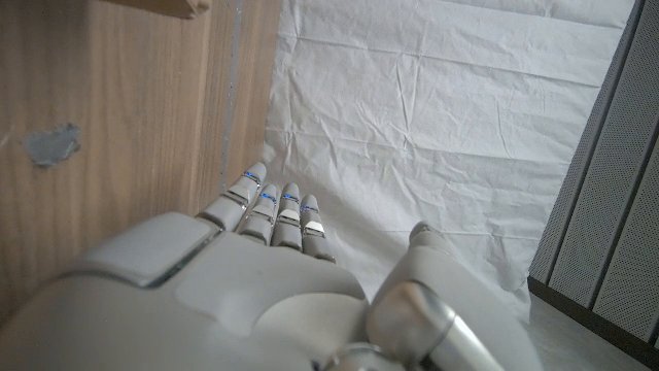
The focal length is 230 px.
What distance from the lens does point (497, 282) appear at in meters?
0.70

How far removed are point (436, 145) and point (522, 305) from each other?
548 mm

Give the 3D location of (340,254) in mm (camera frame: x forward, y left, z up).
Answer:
(646, -43, -165)

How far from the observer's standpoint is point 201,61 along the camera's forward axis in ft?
0.70

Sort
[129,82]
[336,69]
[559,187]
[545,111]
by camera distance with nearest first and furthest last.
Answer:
[129,82] < [336,69] < [545,111] < [559,187]

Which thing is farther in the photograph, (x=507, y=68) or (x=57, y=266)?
(x=507, y=68)

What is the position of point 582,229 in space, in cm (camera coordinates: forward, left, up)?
(118.0, -133.0, -18.3)

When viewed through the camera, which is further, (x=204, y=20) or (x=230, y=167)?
(x=230, y=167)

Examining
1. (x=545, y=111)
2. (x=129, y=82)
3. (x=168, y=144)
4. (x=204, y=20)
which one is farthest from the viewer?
(x=545, y=111)

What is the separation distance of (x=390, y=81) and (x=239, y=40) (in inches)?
14.99

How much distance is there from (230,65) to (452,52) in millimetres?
529

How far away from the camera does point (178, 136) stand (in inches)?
7.78

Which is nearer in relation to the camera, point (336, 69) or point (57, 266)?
point (57, 266)

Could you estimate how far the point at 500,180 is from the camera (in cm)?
62.9

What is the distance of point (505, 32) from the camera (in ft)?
1.80

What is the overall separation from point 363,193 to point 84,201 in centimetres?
52.0

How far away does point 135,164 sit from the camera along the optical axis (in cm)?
15.3

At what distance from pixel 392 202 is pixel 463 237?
0.25 m

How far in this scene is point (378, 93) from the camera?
1.830 feet

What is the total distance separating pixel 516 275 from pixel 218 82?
0.90 m

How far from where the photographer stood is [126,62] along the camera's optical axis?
133mm

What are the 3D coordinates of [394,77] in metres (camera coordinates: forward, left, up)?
(0.556, -0.170, 0.254)

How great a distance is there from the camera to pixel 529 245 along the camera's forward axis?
2.231 feet
